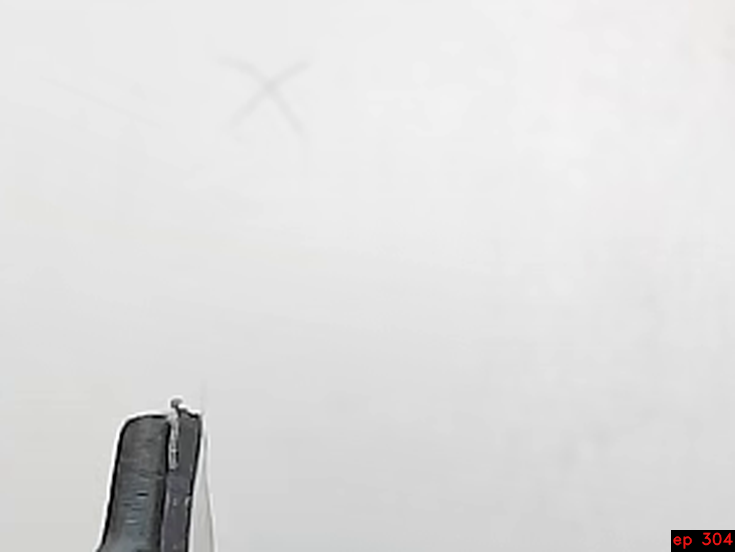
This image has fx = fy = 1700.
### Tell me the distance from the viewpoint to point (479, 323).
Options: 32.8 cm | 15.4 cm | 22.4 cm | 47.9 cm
22.4 cm

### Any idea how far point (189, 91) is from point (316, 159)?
2.0 cm

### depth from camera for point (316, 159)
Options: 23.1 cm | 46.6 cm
23.1 cm

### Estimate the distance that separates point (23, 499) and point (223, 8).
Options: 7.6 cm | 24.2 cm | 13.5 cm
7.6 cm

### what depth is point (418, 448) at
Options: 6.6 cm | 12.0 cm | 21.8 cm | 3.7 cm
21.8 cm

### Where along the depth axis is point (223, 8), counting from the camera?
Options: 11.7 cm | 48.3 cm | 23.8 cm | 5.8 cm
23.8 cm

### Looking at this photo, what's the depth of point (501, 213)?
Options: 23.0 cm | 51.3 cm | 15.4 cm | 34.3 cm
23.0 cm

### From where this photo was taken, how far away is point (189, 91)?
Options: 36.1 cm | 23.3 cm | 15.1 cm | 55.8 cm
23.3 cm

